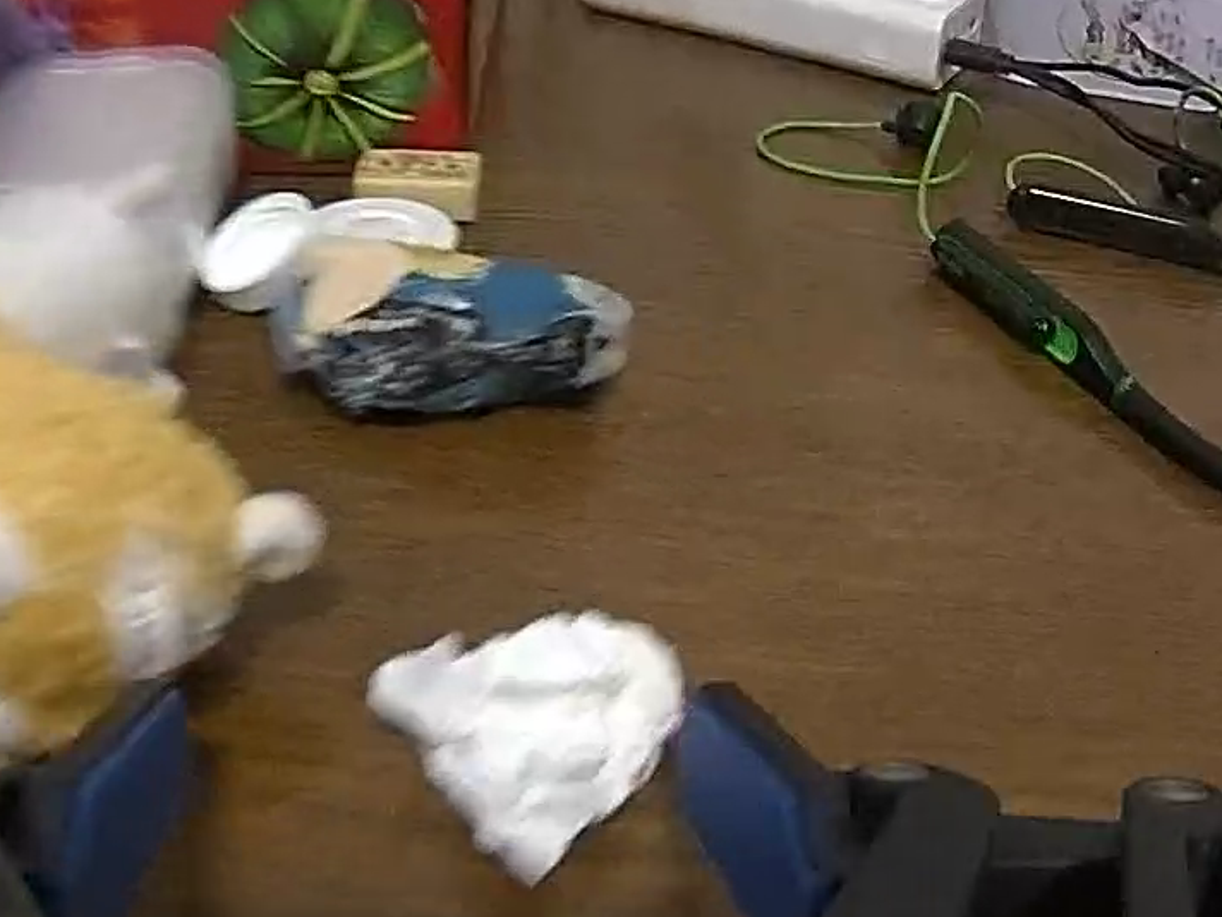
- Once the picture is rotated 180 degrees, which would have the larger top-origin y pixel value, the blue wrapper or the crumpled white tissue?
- the blue wrapper
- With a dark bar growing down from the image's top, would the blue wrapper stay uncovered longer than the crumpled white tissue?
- no
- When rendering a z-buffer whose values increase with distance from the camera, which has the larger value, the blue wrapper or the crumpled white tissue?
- the blue wrapper
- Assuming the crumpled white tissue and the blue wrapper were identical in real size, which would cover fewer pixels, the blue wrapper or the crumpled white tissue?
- the blue wrapper
